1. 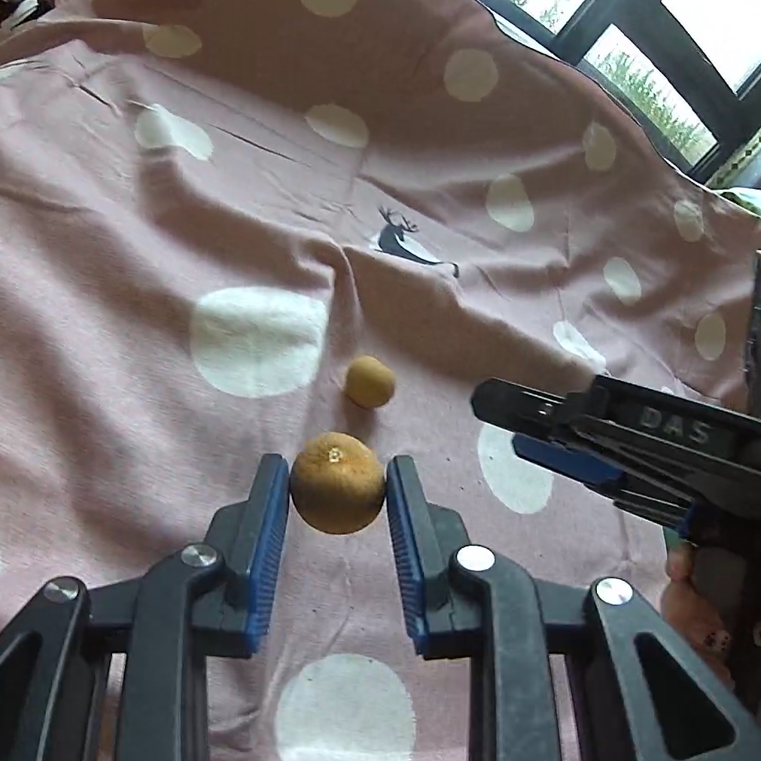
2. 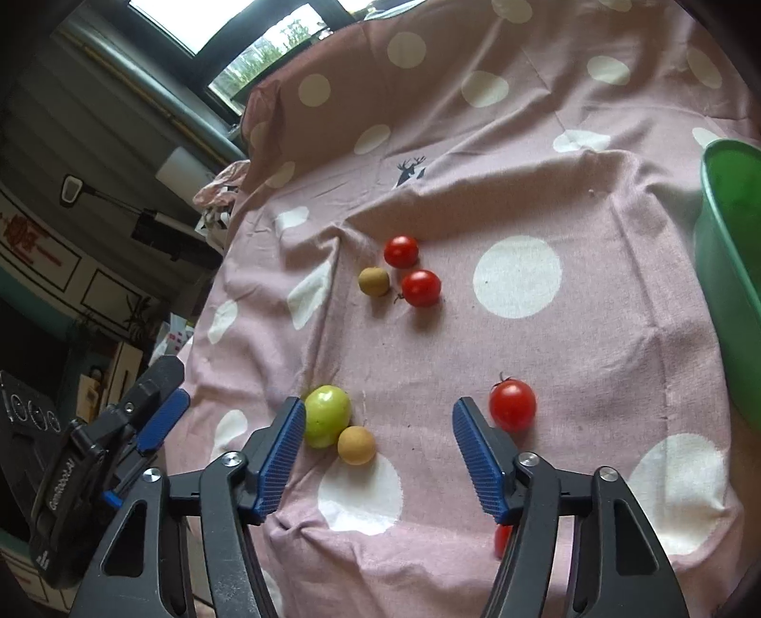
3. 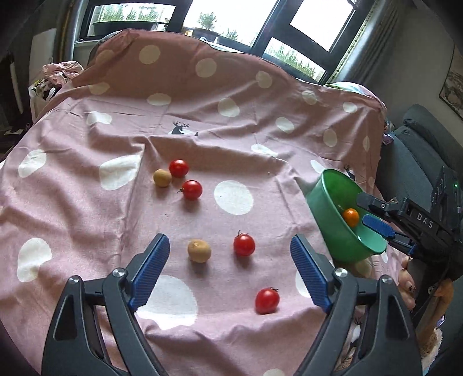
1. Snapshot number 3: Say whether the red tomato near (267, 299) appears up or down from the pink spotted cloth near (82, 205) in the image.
Down
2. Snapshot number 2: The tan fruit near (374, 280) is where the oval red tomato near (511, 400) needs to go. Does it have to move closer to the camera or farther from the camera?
Farther
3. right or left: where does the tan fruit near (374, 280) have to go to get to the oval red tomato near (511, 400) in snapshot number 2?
Right
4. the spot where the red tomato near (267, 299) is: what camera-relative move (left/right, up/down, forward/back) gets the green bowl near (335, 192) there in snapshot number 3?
Left by 20.6 cm / down by 11.3 cm / back by 20.7 cm
